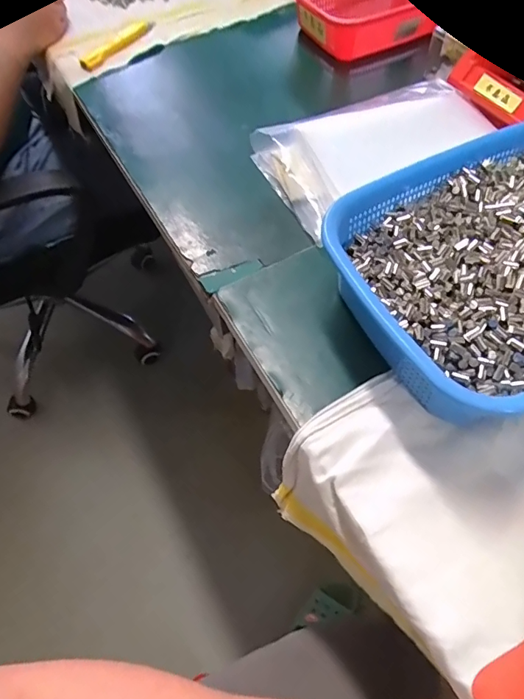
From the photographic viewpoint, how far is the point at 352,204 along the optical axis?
14.69 inches

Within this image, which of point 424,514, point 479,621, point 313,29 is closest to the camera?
point 479,621

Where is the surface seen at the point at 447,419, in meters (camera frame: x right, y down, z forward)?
(0.136, 0.051, 0.349)

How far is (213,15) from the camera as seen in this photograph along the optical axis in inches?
26.26

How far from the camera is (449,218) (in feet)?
1.245

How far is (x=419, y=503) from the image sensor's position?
32.1 centimetres

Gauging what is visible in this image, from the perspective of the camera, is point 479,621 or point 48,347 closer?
point 479,621

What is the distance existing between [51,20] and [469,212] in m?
0.599

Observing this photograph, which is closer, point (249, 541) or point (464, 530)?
point (464, 530)

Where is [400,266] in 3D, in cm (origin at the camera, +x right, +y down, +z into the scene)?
(10.4, -6.2, 35.8)

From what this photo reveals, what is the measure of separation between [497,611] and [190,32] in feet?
2.372

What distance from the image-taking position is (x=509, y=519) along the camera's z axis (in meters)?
0.312

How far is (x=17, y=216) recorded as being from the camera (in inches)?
29.88

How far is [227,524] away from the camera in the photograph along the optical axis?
1.288m

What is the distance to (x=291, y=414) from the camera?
36.0 centimetres

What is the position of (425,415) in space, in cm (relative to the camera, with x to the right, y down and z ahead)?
(12.0, 4.8, 35.1)

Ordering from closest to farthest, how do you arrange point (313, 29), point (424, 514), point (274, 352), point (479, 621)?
point (479, 621) → point (424, 514) → point (274, 352) → point (313, 29)

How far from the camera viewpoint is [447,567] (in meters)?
0.301

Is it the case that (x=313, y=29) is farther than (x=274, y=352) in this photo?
Yes

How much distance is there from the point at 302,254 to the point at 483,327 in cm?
17.4

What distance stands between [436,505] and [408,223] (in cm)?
21.2

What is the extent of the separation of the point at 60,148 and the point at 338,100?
1.504 ft

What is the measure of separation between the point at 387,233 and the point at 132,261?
104.2 cm
